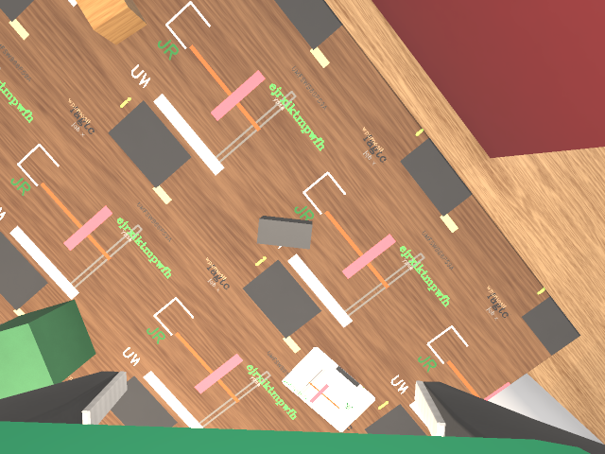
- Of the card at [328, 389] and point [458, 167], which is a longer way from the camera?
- point [458, 167]
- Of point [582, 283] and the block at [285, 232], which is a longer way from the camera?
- point [582, 283]
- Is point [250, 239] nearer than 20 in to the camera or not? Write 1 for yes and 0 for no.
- 1
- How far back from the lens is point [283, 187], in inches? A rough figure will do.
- 14 in
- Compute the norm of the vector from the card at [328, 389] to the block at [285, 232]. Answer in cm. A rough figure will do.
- 18 cm
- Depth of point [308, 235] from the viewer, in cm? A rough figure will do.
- 33 cm
